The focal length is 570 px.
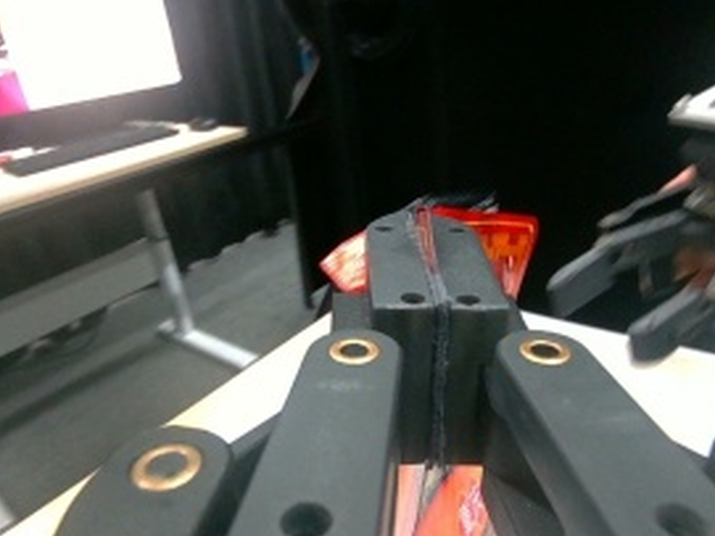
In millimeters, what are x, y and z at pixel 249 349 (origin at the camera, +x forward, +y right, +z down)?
(1956, -366, 279)

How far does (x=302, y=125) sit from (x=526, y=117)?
57.2cm

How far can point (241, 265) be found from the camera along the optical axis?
263.6cm

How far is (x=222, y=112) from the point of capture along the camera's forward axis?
2.536m

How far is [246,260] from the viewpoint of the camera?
105.29 inches

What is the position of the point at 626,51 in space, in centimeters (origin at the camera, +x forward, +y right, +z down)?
(110.1, 52.3, -42.0)

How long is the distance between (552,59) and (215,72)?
1660mm

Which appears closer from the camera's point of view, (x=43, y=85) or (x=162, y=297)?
(x=43, y=85)

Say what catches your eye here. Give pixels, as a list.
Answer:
- bag (494, 238)

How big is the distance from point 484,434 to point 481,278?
0.025 m

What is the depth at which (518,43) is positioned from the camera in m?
1.253

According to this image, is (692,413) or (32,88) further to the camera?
(32,88)

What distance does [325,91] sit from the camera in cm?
154.7

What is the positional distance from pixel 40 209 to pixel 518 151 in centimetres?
102.0

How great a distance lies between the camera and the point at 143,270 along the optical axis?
194.3 centimetres

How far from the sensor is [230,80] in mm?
2529

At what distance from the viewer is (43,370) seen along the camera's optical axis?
6.652 ft

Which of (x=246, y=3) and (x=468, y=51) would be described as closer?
(x=468, y=51)
